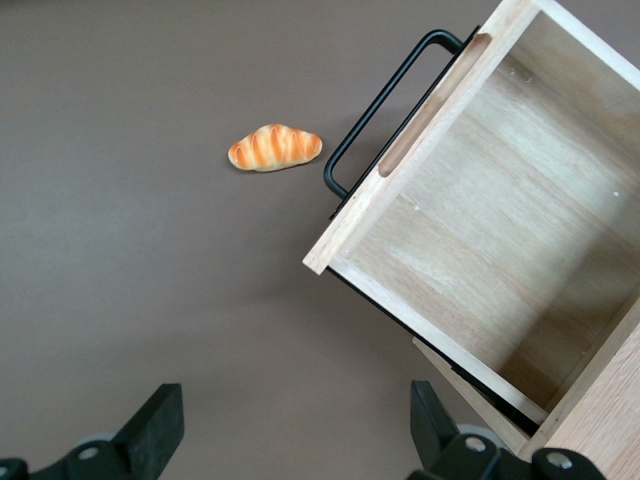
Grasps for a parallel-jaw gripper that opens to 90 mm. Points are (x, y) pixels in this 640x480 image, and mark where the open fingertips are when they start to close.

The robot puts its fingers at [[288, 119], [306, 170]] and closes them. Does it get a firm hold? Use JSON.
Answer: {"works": true}

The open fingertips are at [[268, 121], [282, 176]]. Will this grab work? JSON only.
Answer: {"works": true}

